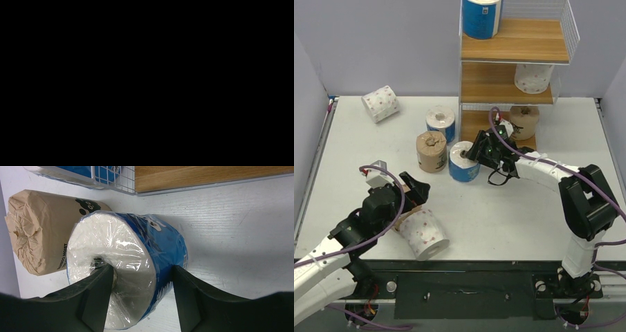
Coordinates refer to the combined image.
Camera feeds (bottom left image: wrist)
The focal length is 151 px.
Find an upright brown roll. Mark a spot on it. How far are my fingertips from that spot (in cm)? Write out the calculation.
Where the fingertips would meet: at (142, 267), depth ≈ 14.9 cm
Upright brown roll: at (41, 232), depth ≈ 15.5 cm
Ahead = object depth − fingertip depth = 15.5 − 14.9 = 0.6 cm
Right of the fingertips ≈ -10.5 cm
Down from the fingertips ≈ -3.5 cm
Distance = √(ahead² + right² + down²) = √(0.6² + (-10.5)² + (-3.5)²) = 11.1 cm
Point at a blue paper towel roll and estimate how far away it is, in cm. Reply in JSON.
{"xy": [118, 249], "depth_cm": 12.6}
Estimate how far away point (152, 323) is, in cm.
24.5
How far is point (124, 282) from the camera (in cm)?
12.8
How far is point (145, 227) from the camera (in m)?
0.134
